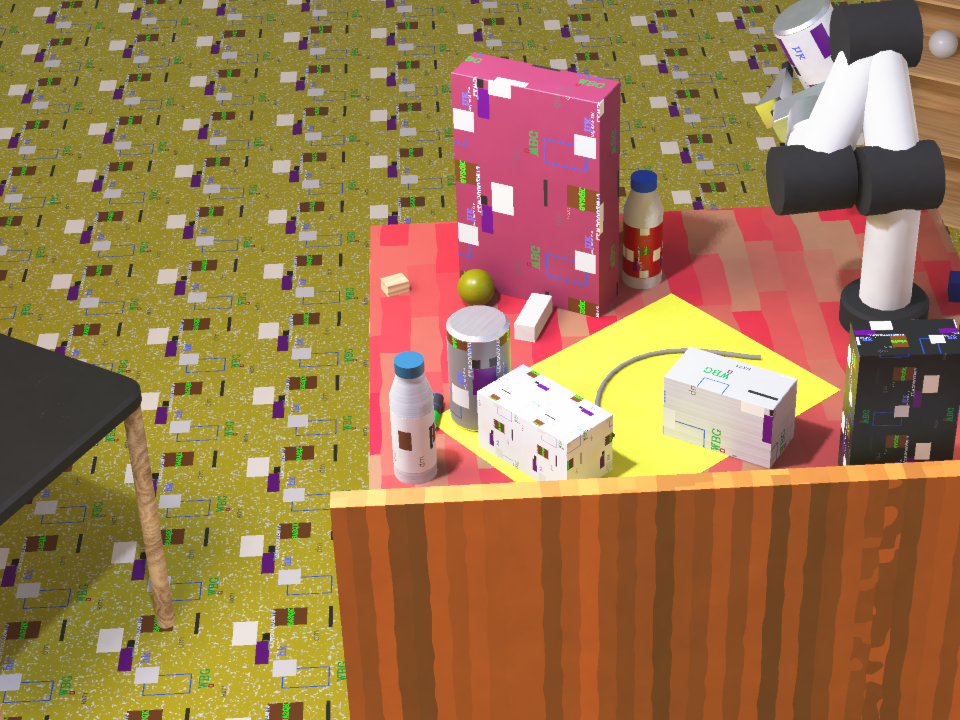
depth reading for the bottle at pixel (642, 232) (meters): 2.29
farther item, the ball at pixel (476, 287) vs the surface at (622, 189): surface at (622, 189)
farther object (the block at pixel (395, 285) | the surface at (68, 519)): surface at (68, 519)
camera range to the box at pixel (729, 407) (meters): 2.04
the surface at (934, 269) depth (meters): 2.35
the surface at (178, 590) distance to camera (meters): 3.26
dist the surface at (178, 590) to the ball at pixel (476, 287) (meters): 1.18
